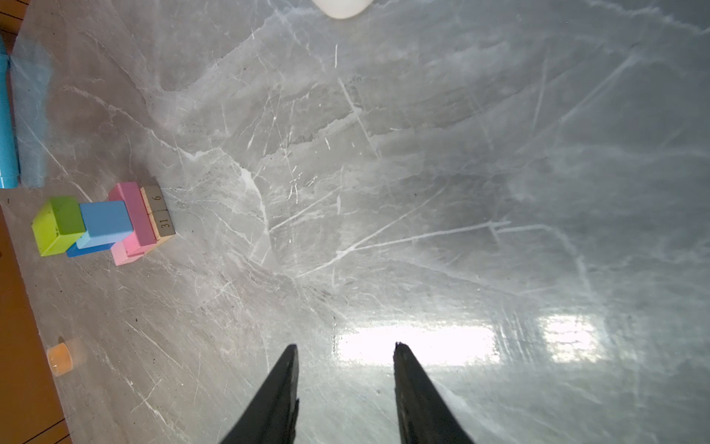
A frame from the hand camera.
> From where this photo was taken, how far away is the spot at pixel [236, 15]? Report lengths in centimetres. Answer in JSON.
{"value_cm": 17.9}
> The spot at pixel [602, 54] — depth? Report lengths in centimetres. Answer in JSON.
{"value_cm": 9.9}
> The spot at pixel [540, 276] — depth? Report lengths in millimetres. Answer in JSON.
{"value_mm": 118}
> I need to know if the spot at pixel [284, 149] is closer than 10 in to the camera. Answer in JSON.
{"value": true}
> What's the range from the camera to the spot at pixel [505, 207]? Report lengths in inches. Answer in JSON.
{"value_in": 4.8}
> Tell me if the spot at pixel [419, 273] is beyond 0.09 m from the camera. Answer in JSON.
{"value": true}
